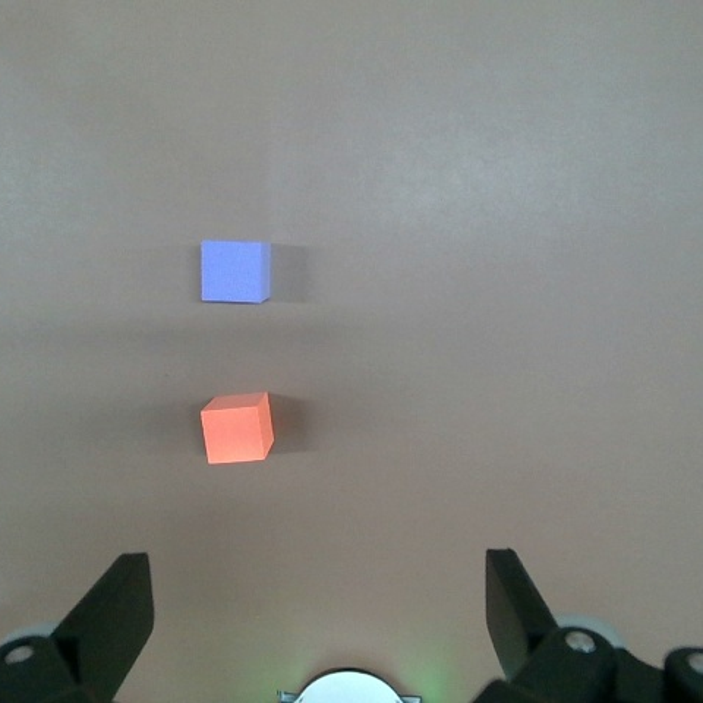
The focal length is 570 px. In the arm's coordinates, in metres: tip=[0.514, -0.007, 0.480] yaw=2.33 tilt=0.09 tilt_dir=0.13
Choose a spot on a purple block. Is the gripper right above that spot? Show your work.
Purple block: pixel (236, 271)
Spot straight below the gripper: (364, 326)
Error right in the picture ≈ -0.126 m
Error up in the picture ≈ 0.066 m
Picture right, in the arm's axes = (cos(yaw), sin(yaw)) = (cos(2.33), sin(2.33)) = (-0.688, 0.725)
Picture up, in the arm's axes = (-sin(yaw), cos(yaw)) = (-0.725, -0.688)
Move = error right × picture right + error up × picture up = -0.126 × (-0.688, 0.725) + 0.066 × (-0.725, -0.688) = (0.039, -0.137) m
New position = tip + move = (0.514, -0.007) + (0.039, -0.137) = (0.553, -0.144) m
Length of the move = √(0.039² + (-0.137)²) = 0.142 m
Lined up (within 0.02 m)? 0.142 ≥ 0.02, so no
